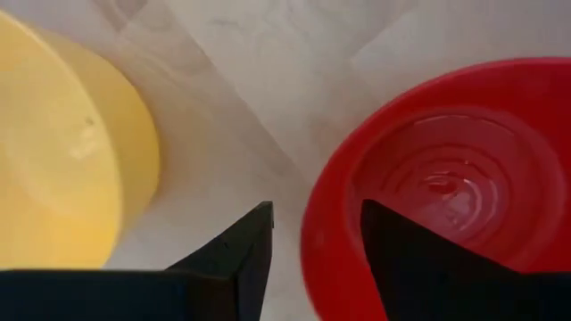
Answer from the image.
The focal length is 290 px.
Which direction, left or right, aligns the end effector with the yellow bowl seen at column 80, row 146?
Left.
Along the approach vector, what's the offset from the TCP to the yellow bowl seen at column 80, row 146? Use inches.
1.9 in.
